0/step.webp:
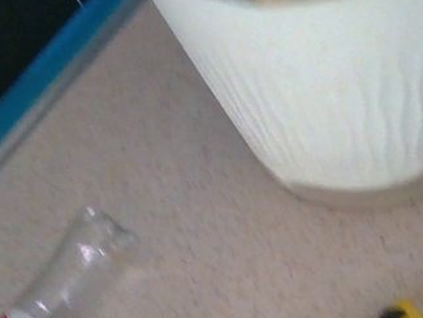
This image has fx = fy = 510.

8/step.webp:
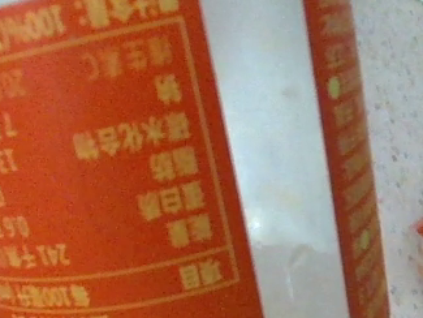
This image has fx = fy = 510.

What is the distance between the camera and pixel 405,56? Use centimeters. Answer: 33.8 centimetres.
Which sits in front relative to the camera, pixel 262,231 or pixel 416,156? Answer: Pixel 262,231.
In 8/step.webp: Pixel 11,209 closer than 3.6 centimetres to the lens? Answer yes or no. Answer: No.
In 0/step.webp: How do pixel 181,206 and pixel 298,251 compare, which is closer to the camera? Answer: Pixel 298,251.
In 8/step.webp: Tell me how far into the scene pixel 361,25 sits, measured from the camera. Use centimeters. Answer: 36.1 centimetres.
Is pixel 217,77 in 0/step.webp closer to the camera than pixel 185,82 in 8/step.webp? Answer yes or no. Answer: No.
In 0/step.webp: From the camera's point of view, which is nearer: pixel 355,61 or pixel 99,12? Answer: Pixel 355,61.
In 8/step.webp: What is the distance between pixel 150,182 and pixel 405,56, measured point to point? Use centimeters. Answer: 32.7 centimetres.
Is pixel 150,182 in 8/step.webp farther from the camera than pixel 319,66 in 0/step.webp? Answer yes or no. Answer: No.
